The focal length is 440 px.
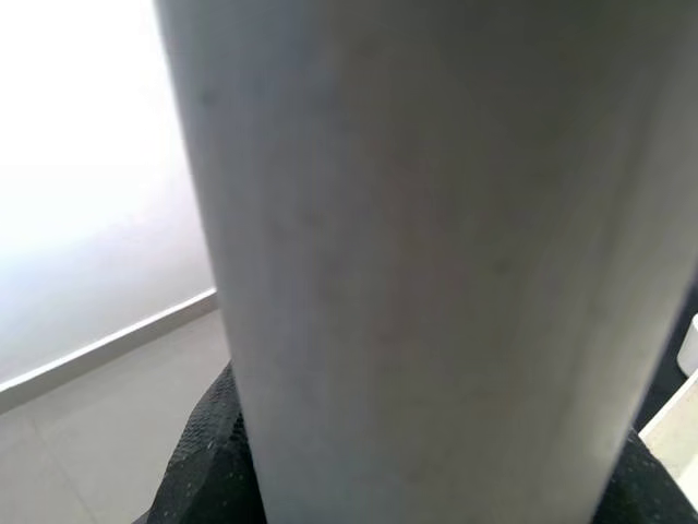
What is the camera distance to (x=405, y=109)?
4.1cm

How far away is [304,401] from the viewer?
0.058 m

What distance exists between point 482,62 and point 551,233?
0.018m

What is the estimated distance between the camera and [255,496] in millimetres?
67

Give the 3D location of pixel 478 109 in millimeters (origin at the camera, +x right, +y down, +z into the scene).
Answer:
(12, -14, 40)

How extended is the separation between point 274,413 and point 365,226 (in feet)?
0.103

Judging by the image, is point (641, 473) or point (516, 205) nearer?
point (516, 205)

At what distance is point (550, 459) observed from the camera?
0.195 feet

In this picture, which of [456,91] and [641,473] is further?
[641,473]

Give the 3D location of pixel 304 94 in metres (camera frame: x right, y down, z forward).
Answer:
(-0.004, -0.016, 0.043)

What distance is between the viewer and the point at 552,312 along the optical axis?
49 millimetres

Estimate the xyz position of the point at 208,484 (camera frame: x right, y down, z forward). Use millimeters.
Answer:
(-19, 30, 61)

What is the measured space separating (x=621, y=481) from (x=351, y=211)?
0.057 meters

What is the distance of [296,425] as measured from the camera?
2.38 inches

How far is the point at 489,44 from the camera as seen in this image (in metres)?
0.038

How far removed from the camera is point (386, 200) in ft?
0.146

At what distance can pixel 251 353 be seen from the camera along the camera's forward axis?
2.38 inches

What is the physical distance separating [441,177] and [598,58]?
0.055ft

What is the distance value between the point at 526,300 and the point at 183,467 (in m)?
0.051

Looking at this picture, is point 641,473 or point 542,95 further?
point 641,473

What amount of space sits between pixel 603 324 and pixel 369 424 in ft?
0.099
